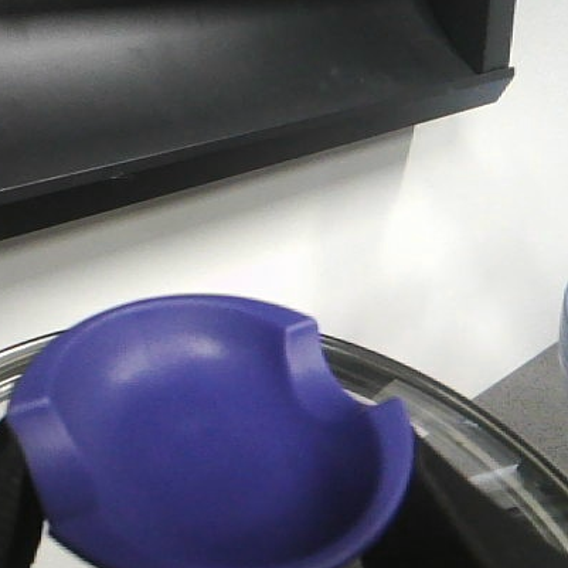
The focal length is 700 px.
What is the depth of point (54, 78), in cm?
31.1
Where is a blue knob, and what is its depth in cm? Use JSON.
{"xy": [216, 444], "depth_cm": 11.4}
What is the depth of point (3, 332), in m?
0.360
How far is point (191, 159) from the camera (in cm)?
32.9
